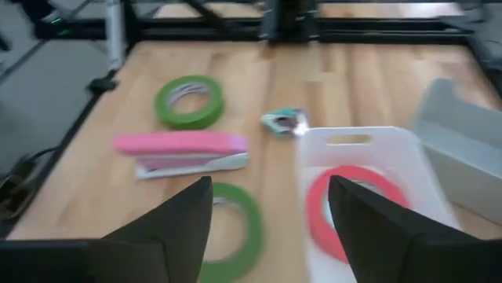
Question: What's the forward offset of the red tape roll near [325, 236] from the fingertips along the tool axis?
[A] 23 cm
[B] 38 cm
[C] 64 cm
[D] 14 cm
Answer: [D] 14 cm

Question: Homework: in the wrist camera image, how far above or below the gripper axis is the red tape roll near [325, 236]?
[A] down: 14 cm
[B] up: 14 cm
Answer: [A] down: 14 cm

Question: Looking at the gripper, is the pink stapler off to its left or its right?
[A] left
[B] right
Answer: [A] left

